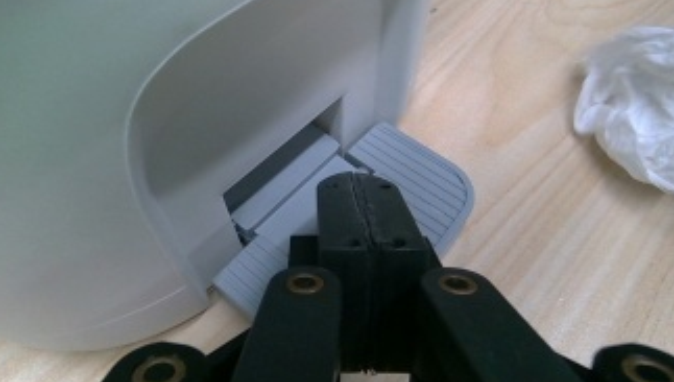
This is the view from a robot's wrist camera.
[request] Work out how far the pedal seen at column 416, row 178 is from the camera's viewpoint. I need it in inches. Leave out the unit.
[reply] 4.9
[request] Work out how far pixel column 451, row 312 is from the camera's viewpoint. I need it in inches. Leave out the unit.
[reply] 2.5
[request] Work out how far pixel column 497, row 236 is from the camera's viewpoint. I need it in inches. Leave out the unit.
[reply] 5.0
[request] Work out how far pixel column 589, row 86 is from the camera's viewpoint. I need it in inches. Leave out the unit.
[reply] 6.0
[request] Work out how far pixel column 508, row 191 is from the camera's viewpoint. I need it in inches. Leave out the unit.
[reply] 5.3
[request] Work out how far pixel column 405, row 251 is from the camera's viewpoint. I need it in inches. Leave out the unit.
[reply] 3.0
